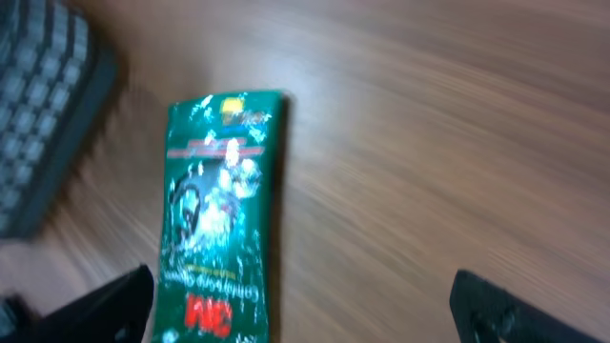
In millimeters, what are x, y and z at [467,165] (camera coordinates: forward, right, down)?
(235, 127, -4)

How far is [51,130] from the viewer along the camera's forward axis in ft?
1.215

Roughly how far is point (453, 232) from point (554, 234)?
63mm

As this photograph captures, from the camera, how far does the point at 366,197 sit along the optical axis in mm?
262

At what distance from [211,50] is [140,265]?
25.6 centimetres

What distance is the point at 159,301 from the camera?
12.60 inches

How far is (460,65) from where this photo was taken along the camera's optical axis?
0.802ft

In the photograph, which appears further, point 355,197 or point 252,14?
point 252,14

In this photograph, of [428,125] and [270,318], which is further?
[270,318]

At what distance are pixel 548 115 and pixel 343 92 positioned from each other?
15.5 cm

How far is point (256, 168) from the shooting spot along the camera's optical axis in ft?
0.920

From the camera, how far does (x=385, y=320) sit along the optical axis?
0.246m

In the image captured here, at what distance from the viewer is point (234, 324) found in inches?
11.07

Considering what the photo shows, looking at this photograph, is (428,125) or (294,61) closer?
(428,125)

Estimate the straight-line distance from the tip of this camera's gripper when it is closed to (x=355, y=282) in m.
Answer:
0.180

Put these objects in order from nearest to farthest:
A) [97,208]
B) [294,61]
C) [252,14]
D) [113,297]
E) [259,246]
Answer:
[113,297]
[259,246]
[294,61]
[252,14]
[97,208]

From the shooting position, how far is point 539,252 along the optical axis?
213 millimetres

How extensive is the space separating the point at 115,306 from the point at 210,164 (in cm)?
23.3

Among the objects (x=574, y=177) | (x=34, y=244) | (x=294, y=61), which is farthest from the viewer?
(x=34, y=244)

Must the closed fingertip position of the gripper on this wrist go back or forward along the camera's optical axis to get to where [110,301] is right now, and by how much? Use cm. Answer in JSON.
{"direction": "back", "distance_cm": 2.1}

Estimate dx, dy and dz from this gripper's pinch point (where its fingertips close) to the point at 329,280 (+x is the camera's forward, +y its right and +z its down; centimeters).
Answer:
(17.2, 2.4, 6.0)

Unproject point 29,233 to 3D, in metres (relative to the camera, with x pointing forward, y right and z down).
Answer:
(0.429, -0.383, 0.089)

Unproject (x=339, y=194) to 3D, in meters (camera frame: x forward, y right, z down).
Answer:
(0.271, 0.033, 0.021)

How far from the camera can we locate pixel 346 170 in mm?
271

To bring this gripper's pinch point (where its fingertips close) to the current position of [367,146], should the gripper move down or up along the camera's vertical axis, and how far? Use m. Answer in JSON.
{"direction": "up", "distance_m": 0.056}

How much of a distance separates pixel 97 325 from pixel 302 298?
22.4 centimetres

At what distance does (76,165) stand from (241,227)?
0.945 ft
